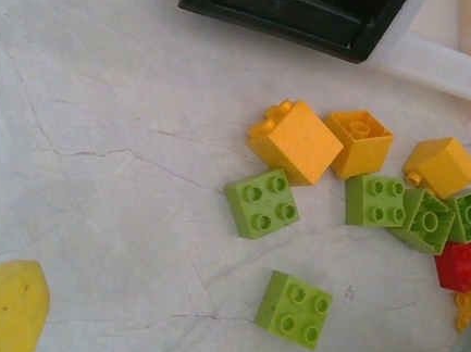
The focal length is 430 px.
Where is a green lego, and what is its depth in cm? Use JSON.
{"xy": [293, 306], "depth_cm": 23.2}
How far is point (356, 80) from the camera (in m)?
0.300
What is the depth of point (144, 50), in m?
0.242
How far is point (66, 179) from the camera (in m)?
0.215
